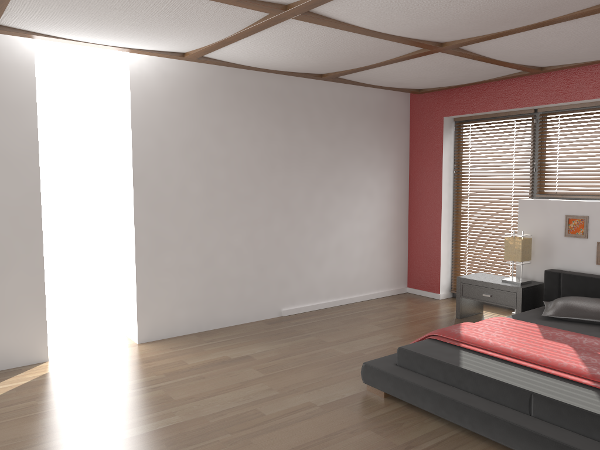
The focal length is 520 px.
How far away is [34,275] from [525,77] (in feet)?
15.6

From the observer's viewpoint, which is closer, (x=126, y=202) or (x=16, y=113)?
(x=16, y=113)

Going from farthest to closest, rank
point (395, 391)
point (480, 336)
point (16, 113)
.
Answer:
point (16, 113), point (480, 336), point (395, 391)

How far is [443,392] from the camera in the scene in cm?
296

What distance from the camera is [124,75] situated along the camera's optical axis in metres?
4.35

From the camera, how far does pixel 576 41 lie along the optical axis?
354 centimetres

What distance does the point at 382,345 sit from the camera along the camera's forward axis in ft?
14.4

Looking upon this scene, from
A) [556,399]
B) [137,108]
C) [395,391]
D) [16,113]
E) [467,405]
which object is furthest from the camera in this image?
[137,108]

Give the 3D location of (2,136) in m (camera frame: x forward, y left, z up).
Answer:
(3.74, 2.14, 0.63)

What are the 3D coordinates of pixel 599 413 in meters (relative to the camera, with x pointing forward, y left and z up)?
(2.41, -1.39, -0.88)

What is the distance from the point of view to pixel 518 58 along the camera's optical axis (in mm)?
4125

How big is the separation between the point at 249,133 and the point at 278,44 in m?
1.40

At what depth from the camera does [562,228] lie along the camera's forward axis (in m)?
4.78

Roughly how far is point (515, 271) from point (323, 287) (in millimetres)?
2044

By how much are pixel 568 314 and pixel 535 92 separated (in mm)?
2245

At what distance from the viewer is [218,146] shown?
4.77m

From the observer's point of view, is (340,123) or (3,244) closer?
(3,244)

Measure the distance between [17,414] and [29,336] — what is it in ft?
3.10

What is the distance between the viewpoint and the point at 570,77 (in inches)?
187

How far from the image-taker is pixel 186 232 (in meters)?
4.65

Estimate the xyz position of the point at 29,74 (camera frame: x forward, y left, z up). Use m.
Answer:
(3.81, 1.99, 1.11)

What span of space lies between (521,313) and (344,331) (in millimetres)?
1523
